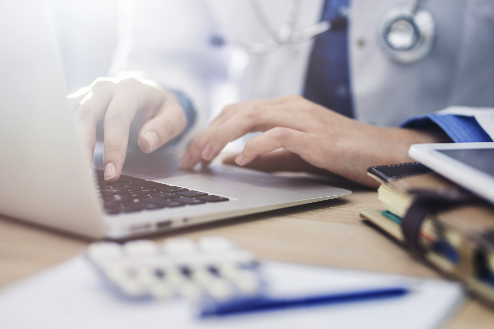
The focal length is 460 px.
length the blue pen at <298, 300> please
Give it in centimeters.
Somewhere around 11.9cm.

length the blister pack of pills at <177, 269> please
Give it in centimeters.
Somewhere around 10.5cm.

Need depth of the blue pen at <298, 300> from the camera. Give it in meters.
Depth: 0.267m.

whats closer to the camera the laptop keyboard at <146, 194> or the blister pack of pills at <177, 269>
It looks like the blister pack of pills is nearer.

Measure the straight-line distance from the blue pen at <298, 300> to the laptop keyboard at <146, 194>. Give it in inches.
Estimated: 7.5in.

